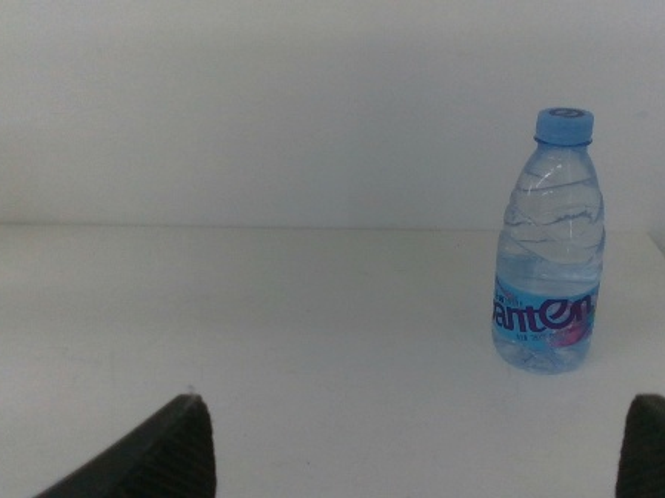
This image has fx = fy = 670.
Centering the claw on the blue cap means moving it 9.6 cm right and 1.5 cm up.
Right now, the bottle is 30.5 cm from the gripper tips.
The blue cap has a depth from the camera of 37.9 cm.
